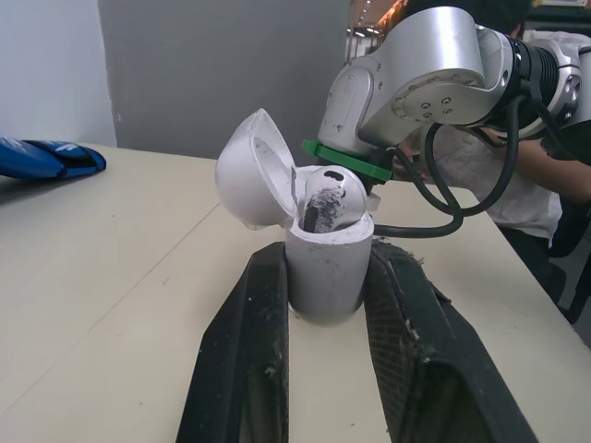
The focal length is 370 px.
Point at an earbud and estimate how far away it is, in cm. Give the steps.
Position in the image: (335, 202)
Endpoints: (334, 166), (334, 230)
Apparent size = 230 − 166 = 64 px
Real size ≈ 1.5 cm
Depth = focal length × real size ÷ apparent size = 370 × 1.5 ÷ 64 = 8.7 cm
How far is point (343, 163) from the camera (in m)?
0.254
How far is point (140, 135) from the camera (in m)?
0.846
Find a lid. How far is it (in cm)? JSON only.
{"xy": [255, 170], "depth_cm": 7.4}
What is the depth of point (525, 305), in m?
0.342
